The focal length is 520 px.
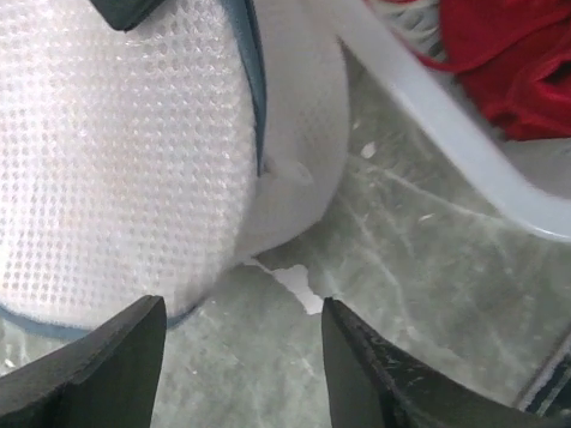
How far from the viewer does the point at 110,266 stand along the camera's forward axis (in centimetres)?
16.1

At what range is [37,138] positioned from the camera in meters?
0.16

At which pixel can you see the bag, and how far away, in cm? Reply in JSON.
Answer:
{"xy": [32, 149], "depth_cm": 15.7}

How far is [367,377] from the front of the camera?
8.8 centimetres

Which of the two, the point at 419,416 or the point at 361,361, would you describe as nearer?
the point at 419,416

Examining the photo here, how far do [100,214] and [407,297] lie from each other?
17.4cm

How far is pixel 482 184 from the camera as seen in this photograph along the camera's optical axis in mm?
172

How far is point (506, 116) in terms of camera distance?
22.7 cm

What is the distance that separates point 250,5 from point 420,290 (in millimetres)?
186

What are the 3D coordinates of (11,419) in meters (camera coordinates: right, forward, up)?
(-0.035, 0.062, -0.026)

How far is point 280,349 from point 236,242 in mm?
144

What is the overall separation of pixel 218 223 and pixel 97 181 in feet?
0.13

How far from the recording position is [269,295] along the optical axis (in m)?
0.28

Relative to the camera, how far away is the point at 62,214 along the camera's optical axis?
160 millimetres

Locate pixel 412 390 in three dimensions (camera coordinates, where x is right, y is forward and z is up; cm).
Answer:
(2.0, 8.2, -2.8)

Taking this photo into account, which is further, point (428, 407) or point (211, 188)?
point (211, 188)

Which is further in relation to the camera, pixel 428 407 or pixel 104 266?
pixel 104 266

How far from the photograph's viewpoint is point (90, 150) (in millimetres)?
153
